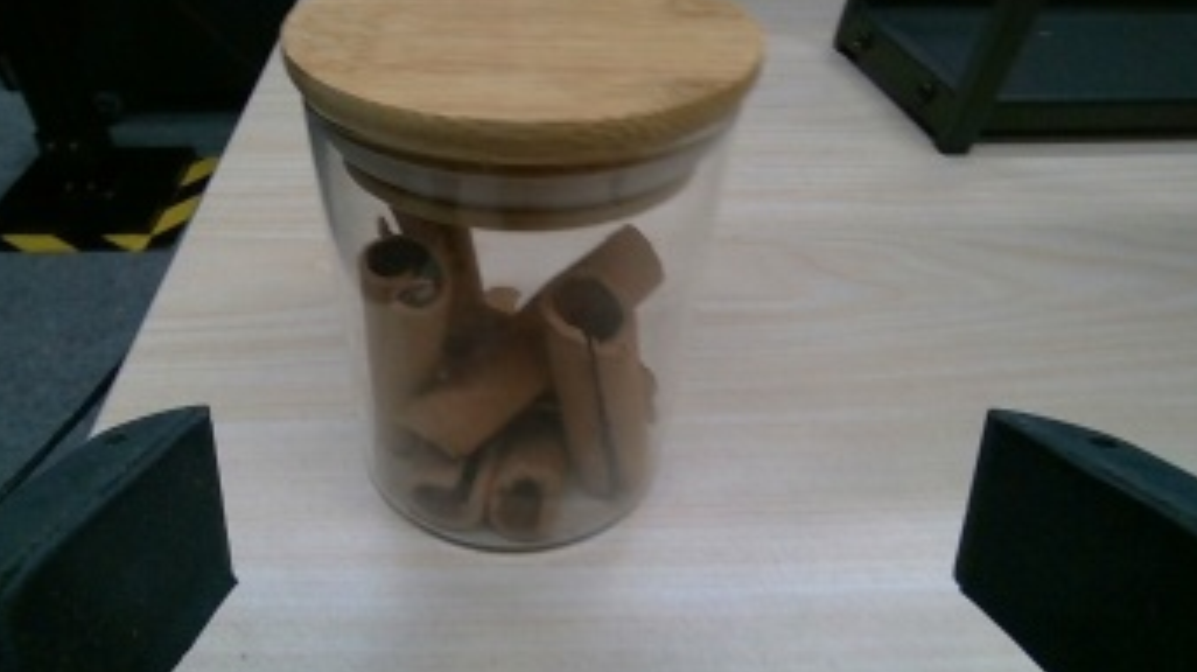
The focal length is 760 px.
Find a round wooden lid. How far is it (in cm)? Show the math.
Pixel: (540, 71)
Endpoints: (292, 71), (754, 71)
Size in the image = 754 - 292 = 462 px
Real size ≈ 6.0 cm
Depth = focal length · real size / size in the image = 760 · 6.0 / 462 = 9.9 cm
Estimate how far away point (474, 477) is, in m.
0.136
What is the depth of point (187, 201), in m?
1.426
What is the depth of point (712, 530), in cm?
15.7
